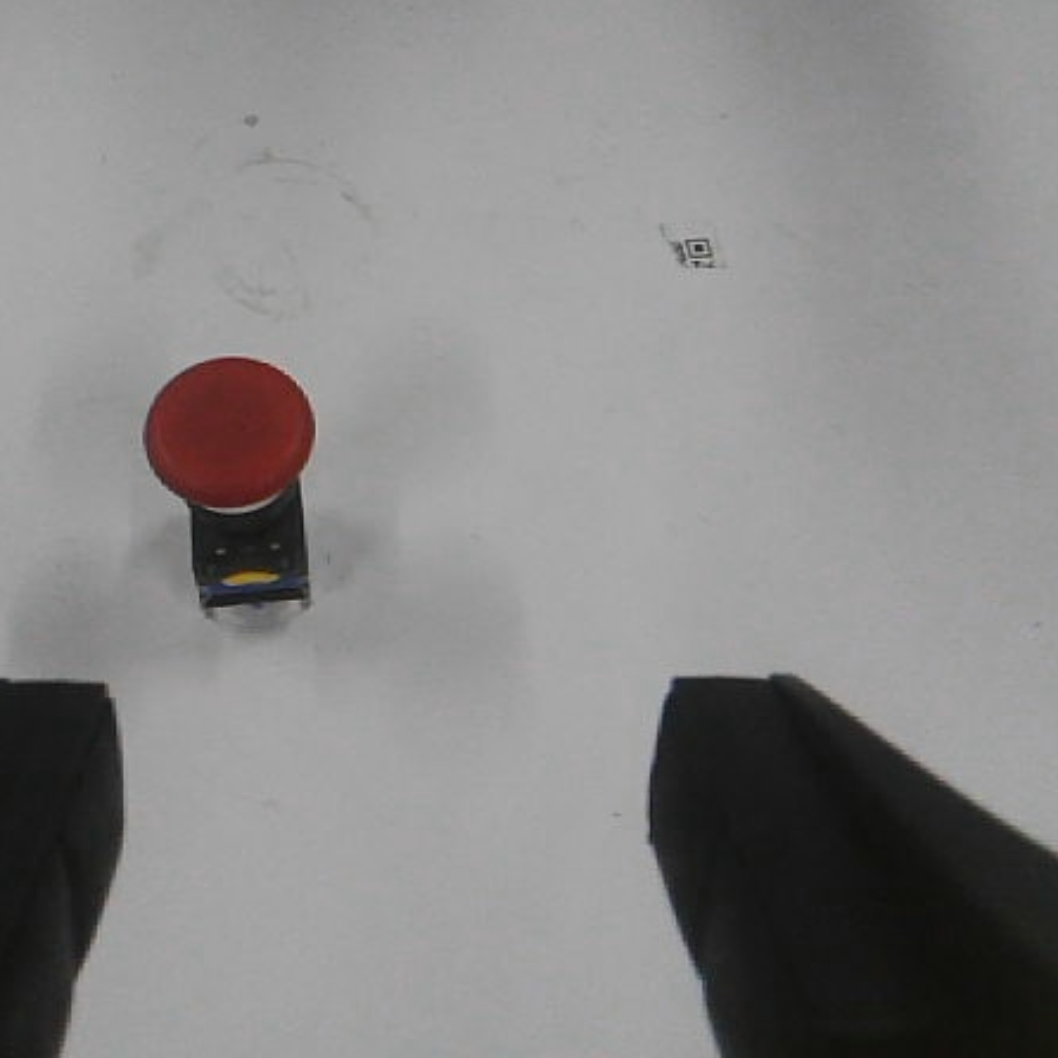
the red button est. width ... 1.5 in
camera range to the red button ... 10.3 in
